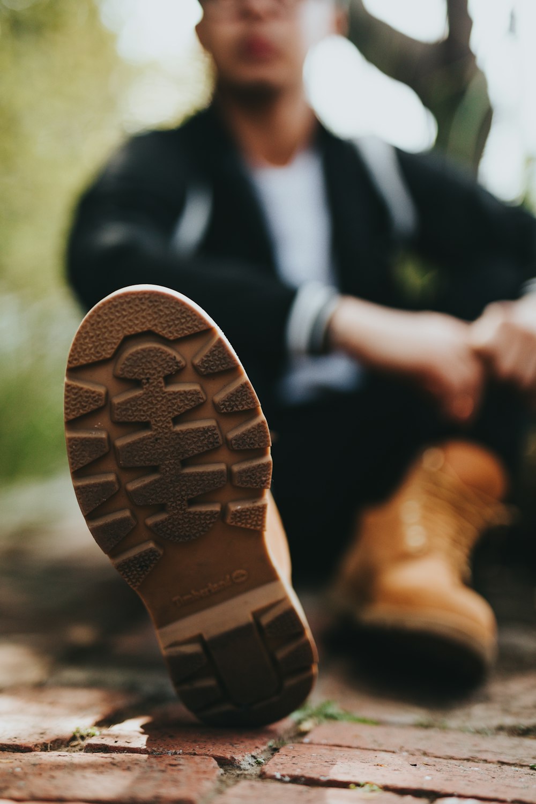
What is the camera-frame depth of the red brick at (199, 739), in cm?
63.0
